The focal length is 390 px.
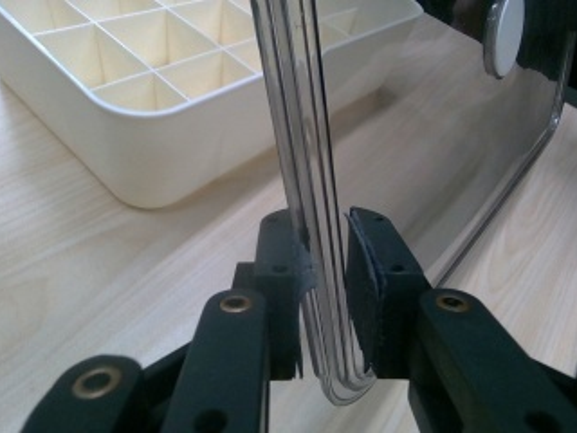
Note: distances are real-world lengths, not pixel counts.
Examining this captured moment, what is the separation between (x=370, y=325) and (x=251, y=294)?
2.7 centimetres

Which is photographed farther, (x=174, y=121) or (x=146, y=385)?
(x=174, y=121)

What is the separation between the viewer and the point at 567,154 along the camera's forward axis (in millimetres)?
391

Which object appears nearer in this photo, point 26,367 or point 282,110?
point 282,110

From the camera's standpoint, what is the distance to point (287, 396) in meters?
0.184

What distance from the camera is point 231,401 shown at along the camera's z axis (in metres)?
0.051

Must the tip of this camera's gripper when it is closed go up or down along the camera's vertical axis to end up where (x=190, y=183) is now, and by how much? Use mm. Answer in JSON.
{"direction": "up", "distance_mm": 26}

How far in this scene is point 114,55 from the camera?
25.8 cm

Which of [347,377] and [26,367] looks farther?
[26,367]

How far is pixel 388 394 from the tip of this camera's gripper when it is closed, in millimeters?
124

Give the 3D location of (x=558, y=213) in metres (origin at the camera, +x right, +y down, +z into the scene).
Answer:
(0.224, -0.002, 0.325)

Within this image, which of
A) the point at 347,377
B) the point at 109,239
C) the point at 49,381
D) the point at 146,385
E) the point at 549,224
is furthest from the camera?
the point at 549,224

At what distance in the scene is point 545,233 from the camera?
11.96 inches

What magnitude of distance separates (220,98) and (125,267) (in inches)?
4.00

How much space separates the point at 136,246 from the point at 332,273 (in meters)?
0.154

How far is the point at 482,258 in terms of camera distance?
270 mm

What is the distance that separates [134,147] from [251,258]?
0.088m

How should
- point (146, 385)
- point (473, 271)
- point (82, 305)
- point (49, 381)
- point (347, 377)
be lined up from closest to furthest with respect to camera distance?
point (146, 385) → point (347, 377) → point (49, 381) → point (82, 305) → point (473, 271)

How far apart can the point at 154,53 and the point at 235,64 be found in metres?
0.081

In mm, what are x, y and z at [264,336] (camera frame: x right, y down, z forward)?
(-4, 20, 64)

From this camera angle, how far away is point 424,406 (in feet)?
0.231

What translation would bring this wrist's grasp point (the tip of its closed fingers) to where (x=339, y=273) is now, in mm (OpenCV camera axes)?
(3, 7, -19)

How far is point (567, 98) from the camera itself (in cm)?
47.7

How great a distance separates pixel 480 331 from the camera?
0.211ft

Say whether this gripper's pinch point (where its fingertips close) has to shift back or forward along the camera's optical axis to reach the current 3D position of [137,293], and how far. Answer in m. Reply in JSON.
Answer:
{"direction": "forward", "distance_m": 0.085}

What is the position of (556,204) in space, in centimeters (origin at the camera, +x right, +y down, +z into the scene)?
(22.7, -1.0, 33.2)

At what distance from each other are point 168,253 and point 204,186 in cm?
5.5
